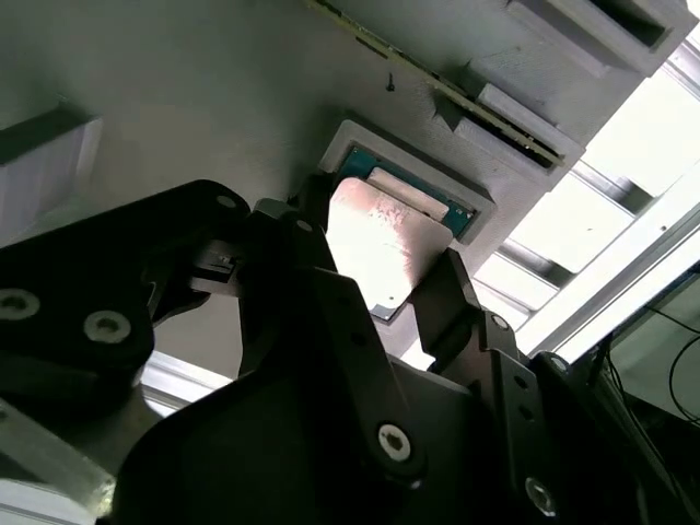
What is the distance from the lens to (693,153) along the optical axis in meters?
0.149

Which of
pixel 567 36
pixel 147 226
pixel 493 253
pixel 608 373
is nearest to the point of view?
pixel 147 226

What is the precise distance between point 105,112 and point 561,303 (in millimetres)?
188

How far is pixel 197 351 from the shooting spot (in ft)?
0.639

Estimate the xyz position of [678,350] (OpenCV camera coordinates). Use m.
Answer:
(0.883, 0.245, 1.145)

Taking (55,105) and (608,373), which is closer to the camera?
(55,105)

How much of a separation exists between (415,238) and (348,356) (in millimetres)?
74

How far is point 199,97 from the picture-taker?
0.444 ft

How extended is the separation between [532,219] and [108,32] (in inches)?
6.03

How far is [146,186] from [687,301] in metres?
1.278

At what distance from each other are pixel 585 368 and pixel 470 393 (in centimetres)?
104.1

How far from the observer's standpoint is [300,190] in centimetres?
14.5

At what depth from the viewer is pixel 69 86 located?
134 millimetres

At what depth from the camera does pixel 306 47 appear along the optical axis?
0.127m

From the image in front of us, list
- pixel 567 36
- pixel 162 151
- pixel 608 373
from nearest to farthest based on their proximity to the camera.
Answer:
pixel 567 36 → pixel 162 151 → pixel 608 373

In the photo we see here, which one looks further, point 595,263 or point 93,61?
point 595,263

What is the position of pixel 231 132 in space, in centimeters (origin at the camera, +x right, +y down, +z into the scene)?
(-3.8, -4.1, 14.1)

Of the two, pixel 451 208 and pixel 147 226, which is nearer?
pixel 147 226

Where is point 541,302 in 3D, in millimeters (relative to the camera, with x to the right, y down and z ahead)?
(83, 19, 185)

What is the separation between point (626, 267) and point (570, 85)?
0.277ft

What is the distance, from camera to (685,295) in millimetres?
1040

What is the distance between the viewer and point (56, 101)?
137mm

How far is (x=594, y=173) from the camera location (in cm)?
15.3
